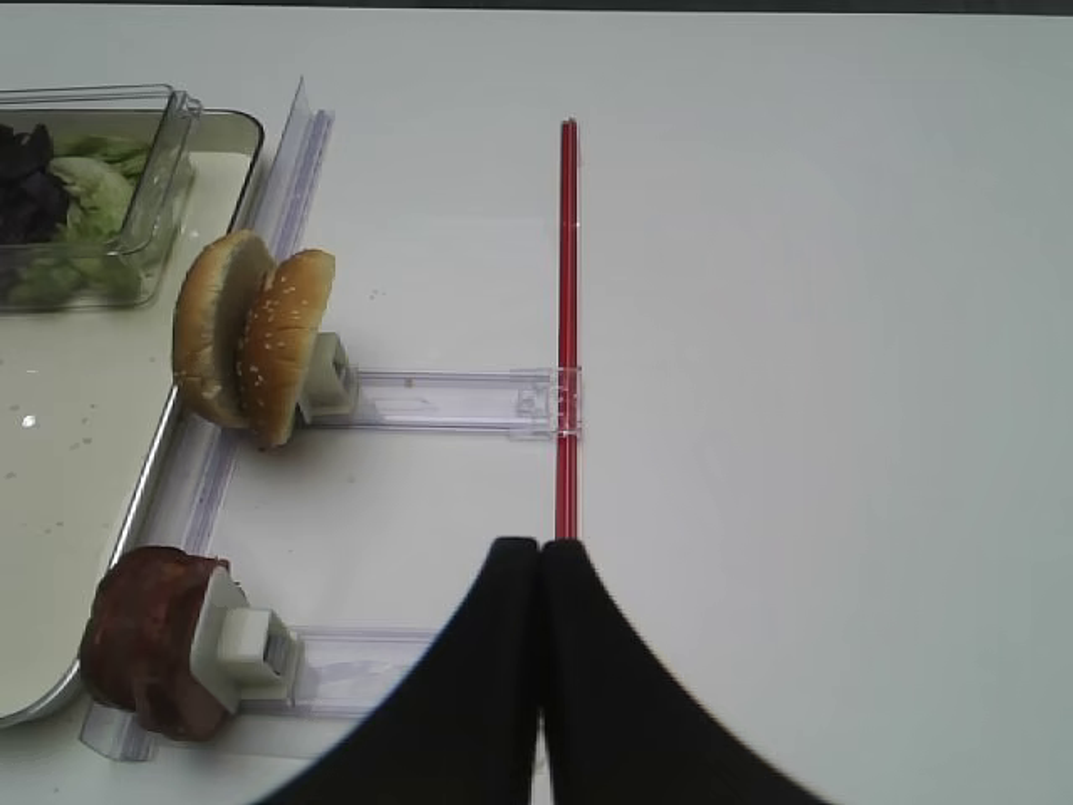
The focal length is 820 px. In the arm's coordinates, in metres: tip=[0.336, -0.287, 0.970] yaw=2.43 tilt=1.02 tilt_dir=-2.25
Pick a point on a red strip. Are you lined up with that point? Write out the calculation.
Red strip: pixel (567, 317)
Where the gripper would land if it went straight down: below the image
Gap right in the image ≈ 0.005 m
Gap up in the image ≈ 0.244 m
Image right, in the arm's axes = (cos(yaw), sin(yaw)) = (cos(2.43), sin(2.43)) = (-0.757, 0.653)
Image up, in the arm's axes = (-sin(yaw), cos(yaw)) = (-0.653, -0.757)
Move = gap right · image right + gap up · image up = 0.005 · (-0.757, 0.653) + 0.244 · (-0.653, -0.757) = (-0.163, -0.181) m
New position = tip + move = (0.336, -0.287) + (-0.163, -0.181) = (0.173, -0.468) m
Distance to move = √((-0.163)² + (-0.181)²) = 0.244 m
Lined up (within 0.02 m)? 0.244 ≥ 0.02, so no
